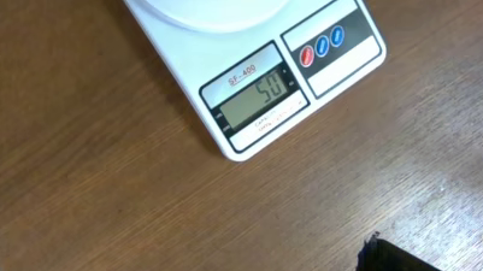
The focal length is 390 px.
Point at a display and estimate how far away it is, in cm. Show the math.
Pixel: (261, 94)
Opposite edges: (225, 116), (282, 80)
Size in pixels = √((282 − 225)² + (116 − 80)²) = 67 px
Real size ≈ 5.0 cm
Depth = focal length × real size / size in pixels = 390 × 5.0 / 67 = 29.1 cm
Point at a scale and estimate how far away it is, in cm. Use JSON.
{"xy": [267, 52], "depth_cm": 28.3}
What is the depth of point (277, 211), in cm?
29.7
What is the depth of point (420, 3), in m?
0.326
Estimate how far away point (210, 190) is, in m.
0.292
